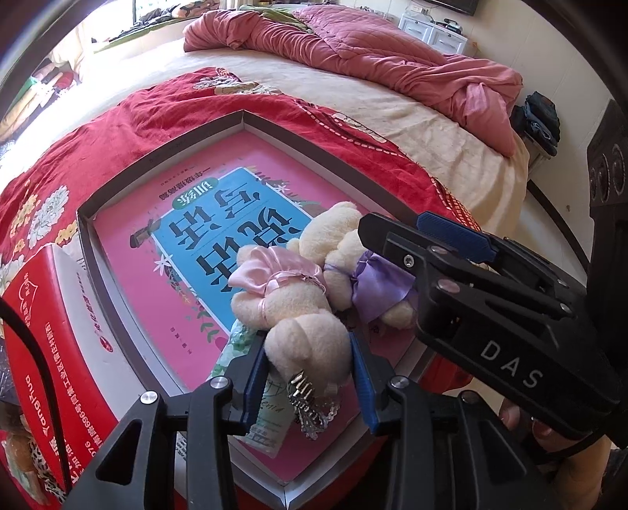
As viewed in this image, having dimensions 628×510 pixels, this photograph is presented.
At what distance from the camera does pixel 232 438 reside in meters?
0.117

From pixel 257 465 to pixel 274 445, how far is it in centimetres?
3.3

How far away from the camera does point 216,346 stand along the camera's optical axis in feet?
0.475

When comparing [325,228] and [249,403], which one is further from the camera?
[325,228]

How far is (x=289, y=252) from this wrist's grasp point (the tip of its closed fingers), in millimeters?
48

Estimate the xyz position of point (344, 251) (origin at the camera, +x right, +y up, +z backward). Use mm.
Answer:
(19, 14, -143)

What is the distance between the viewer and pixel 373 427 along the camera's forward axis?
62 mm

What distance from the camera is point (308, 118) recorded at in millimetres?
265

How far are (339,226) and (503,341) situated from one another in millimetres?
124

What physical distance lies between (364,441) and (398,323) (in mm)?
71

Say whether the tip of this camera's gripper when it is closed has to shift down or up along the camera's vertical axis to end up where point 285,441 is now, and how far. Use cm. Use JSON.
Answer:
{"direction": "down", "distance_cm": 6.7}

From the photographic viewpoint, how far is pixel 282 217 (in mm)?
196

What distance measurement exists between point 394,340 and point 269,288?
10.1 cm

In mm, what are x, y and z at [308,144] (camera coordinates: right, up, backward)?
(-3, 127, -210)

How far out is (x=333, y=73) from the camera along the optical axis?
43.3cm

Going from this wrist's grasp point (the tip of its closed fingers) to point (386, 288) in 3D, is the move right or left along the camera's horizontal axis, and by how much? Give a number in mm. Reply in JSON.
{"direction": "right", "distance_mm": 41}

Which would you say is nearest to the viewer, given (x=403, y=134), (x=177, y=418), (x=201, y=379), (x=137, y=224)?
(x=177, y=418)

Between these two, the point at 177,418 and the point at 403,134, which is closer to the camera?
the point at 177,418

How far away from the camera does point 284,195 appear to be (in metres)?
0.209

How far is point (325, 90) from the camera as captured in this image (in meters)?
0.356

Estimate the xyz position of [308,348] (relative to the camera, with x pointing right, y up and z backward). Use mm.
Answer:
(-1, -27, -85)

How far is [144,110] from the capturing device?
258 millimetres

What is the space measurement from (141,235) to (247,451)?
189 millimetres

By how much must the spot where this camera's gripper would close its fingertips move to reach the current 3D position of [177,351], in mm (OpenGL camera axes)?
(-90, -17, -8)

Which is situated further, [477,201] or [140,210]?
[477,201]

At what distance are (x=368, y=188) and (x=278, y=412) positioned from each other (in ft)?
0.606

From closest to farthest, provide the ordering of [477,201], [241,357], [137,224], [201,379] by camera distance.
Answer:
[241,357]
[201,379]
[137,224]
[477,201]
